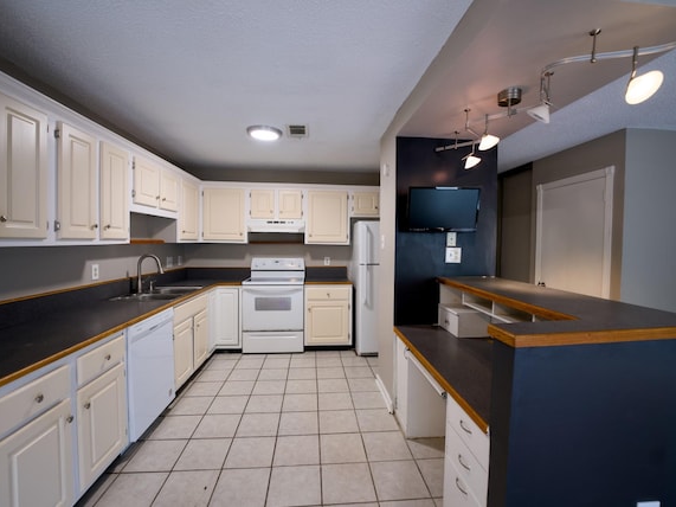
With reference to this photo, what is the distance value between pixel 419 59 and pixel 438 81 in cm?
22

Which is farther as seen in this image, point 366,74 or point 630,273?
point 630,273

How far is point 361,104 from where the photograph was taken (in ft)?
7.01

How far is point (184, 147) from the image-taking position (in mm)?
3193

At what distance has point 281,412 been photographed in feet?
7.82

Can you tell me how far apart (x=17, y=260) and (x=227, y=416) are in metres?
1.80

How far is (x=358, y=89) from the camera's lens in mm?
1920

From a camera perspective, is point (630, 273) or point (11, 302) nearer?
point (11, 302)

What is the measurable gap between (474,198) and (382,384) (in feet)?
6.11

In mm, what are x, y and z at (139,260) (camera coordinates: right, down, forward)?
(-1997, 66, 2807)

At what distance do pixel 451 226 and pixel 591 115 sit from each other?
60.2 inches

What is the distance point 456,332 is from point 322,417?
4.29 feet

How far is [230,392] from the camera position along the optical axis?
2.70 meters

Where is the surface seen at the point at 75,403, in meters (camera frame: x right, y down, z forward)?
(-1.33, 0.76, 1.41)

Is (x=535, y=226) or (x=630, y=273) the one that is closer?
(x=630, y=273)

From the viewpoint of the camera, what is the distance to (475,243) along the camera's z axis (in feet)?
7.69

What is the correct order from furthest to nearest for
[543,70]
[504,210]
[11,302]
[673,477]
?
[504,210] > [11,302] > [543,70] > [673,477]

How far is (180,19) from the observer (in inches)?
51.9

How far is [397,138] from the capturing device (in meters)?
2.29

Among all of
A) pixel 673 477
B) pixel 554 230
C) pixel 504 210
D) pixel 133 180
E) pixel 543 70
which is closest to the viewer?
pixel 673 477

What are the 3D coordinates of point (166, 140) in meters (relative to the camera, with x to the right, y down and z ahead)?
(-1.82, -1.20, 2.96)

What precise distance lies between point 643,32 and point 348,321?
11.1 feet

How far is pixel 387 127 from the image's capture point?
255cm
